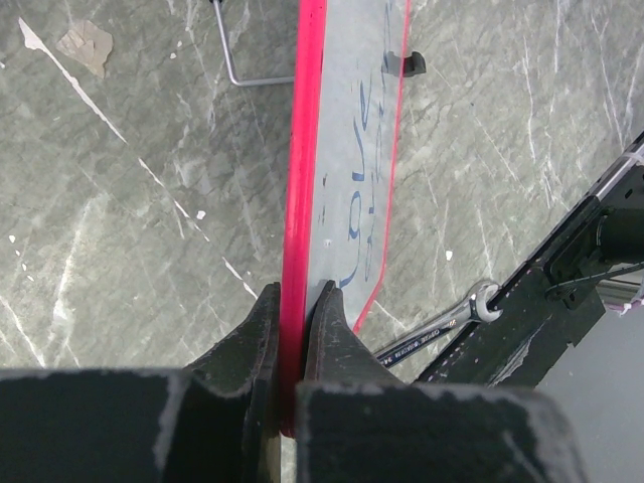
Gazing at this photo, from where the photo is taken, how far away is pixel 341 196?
0.148 m

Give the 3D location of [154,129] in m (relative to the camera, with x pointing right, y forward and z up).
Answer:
(-0.125, 0.324, 0.084)

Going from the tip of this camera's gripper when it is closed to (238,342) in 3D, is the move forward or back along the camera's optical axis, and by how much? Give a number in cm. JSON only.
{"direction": "back", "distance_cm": 5.5}

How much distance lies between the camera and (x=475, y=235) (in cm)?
44.9

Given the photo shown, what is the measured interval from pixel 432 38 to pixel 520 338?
1.076ft

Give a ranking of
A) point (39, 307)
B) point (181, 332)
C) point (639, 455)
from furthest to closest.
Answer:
point (639, 455) → point (181, 332) → point (39, 307)

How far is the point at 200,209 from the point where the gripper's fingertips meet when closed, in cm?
21.6

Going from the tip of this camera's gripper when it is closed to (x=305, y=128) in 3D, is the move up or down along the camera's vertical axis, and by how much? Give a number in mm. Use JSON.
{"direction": "up", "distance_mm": 46}

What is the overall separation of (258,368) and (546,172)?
49.1 centimetres

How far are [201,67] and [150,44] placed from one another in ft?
0.128

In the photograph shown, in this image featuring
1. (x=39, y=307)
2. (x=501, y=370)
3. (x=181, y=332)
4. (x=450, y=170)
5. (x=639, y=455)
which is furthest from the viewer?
(x=639, y=455)

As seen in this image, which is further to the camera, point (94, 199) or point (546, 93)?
point (546, 93)

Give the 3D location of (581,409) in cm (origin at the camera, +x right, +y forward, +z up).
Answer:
(31.6, 52.4, -20.5)

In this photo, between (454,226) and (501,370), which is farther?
(501,370)

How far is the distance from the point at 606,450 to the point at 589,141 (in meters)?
0.391

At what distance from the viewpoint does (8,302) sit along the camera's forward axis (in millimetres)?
295

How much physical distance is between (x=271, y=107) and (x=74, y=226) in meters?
0.175

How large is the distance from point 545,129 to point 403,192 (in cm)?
19.9

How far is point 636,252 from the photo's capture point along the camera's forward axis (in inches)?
18.21

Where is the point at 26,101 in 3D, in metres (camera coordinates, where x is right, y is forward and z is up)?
(-0.201, 0.292, 0.095)

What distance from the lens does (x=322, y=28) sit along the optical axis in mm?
104

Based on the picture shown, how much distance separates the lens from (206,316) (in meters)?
0.348

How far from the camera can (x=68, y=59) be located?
0.985ft

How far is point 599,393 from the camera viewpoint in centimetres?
53.6

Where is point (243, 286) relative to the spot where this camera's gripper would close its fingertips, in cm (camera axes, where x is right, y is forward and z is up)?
(-5.9, 20.9, -1.9)

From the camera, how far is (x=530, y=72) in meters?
0.465

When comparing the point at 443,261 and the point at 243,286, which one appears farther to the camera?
the point at 443,261
